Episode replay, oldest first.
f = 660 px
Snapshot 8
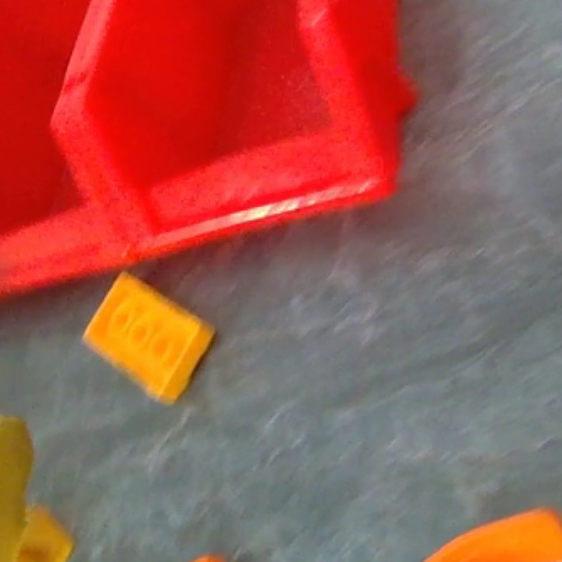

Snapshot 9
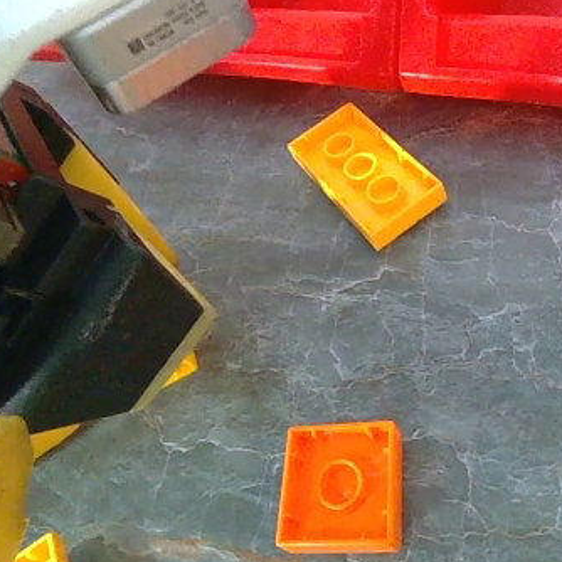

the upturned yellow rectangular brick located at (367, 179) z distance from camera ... 244 millimeters
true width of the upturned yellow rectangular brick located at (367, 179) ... 33 millimeters
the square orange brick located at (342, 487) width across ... 33 millimeters
